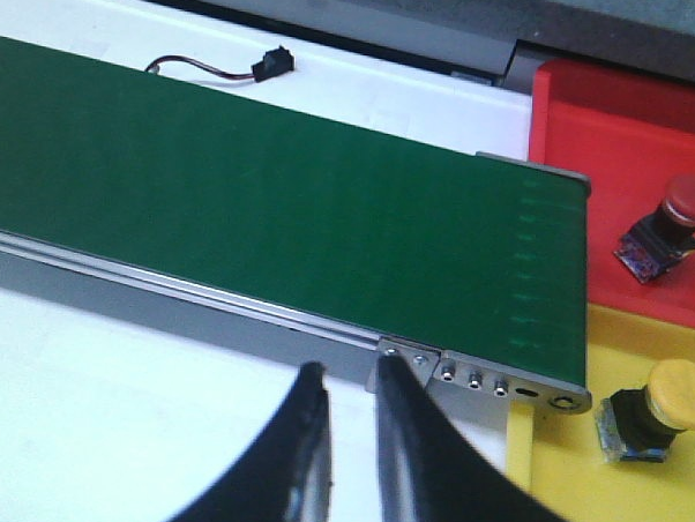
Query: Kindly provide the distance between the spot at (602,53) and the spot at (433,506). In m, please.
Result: 0.498m
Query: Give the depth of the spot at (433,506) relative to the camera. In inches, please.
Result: That's 2.6in.
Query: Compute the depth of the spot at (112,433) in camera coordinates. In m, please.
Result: It's 0.327m away.
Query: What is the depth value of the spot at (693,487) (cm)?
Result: It's about 33.8cm away.
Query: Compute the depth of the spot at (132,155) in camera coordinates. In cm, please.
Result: I'd estimate 35.1cm.
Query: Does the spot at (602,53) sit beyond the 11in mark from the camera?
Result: Yes.
